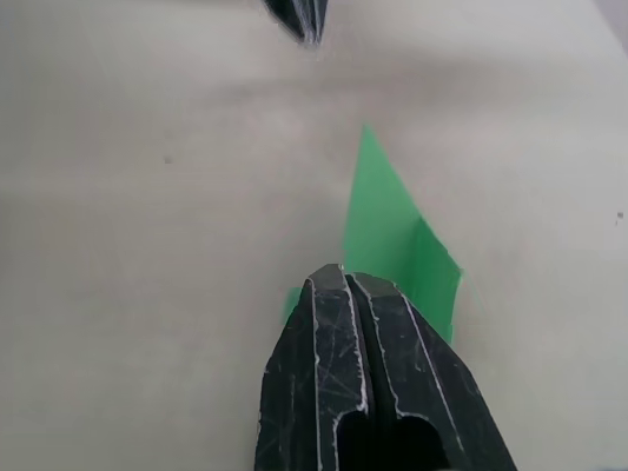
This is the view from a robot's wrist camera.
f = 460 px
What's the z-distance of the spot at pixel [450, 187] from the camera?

8.6 in

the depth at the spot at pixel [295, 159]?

8.6 in

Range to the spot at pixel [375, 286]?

3.2 in

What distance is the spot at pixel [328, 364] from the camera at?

2.5 in

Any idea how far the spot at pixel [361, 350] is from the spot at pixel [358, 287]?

0.6 in

